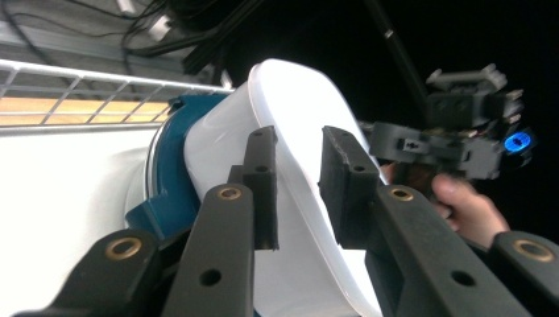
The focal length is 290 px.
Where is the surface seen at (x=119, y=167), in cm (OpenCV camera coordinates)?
(-11.3, 0.6, 20.1)

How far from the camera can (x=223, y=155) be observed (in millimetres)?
146

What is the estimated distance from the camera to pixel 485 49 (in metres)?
0.950

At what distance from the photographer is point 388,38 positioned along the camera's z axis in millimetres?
1099

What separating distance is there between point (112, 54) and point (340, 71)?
922mm

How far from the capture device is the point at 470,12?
0.954 meters

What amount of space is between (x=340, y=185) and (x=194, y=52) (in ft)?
4.636

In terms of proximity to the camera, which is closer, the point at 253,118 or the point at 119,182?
the point at 253,118

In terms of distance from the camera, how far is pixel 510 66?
0.921 meters

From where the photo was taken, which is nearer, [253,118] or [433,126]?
[253,118]

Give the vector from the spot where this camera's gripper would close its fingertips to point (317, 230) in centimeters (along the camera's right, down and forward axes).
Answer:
(0.5, 2.6, 0.0)

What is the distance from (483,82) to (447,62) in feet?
2.975

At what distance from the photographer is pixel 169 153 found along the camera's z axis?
0.154 meters

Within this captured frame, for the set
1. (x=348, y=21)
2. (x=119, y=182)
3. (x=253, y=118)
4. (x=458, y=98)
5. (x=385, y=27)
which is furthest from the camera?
(x=348, y=21)

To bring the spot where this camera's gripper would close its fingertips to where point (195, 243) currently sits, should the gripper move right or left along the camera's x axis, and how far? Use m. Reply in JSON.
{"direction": "left", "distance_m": 0.027}

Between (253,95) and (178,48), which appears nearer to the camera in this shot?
(253,95)

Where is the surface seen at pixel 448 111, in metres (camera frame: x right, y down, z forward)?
(0.156, -0.043, 0.262)

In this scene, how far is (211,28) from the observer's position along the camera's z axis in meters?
1.388

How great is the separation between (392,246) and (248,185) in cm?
4.1

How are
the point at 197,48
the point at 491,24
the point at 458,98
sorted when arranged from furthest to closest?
the point at 197,48 → the point at 491,24 → the point at 458,98

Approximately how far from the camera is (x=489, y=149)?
0.710 feet

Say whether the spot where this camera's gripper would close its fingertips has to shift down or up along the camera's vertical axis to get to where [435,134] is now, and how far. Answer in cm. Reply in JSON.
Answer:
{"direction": "up", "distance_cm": 2.5}

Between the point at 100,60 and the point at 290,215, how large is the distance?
120.2 centimetres

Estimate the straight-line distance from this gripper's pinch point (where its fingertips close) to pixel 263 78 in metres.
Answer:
0.050

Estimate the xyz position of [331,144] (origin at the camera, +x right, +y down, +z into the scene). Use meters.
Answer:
(0.018, -0.005, 0.098)

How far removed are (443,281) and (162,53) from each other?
4.601 feet

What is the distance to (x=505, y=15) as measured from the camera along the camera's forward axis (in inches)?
35.67
